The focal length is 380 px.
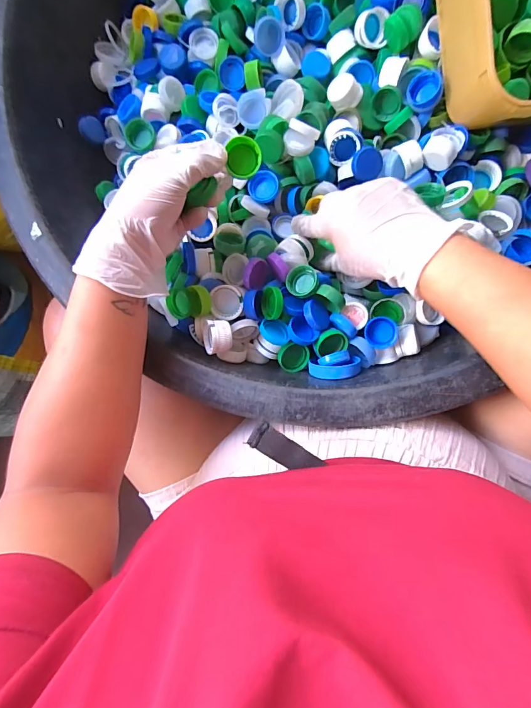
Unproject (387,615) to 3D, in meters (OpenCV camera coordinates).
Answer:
(0.054, 0.116, 0.171)

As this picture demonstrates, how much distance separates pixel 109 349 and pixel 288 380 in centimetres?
15.4

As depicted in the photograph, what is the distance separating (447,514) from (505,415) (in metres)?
0.21

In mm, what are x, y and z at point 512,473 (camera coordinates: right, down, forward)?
(232, 113, 360)

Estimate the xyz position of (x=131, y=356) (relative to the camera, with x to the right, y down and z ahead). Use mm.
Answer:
(-108, 2, 312)

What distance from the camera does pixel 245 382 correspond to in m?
0.34

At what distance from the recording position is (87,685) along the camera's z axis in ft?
0.51

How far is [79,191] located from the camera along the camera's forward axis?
423mm

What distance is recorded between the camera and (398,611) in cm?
17.1

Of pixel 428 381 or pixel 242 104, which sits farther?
pixel 242 104

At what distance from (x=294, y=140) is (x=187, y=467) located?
1.164 feet

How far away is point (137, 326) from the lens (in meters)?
0.32

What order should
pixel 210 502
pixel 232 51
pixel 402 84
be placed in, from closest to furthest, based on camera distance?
pixel 210 502, pixel 402 84, pixel 232 51

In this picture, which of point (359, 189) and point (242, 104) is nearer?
point (359, 189)

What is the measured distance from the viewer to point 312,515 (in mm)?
225

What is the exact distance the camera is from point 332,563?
19.2 cm

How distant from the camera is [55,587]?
211 mm

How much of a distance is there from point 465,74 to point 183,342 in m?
0.36

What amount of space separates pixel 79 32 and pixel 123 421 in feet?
1.47

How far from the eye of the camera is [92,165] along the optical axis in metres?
0.46

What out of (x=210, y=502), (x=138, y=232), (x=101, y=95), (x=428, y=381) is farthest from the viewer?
(x=101, y=95)

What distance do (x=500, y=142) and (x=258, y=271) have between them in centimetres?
27.8
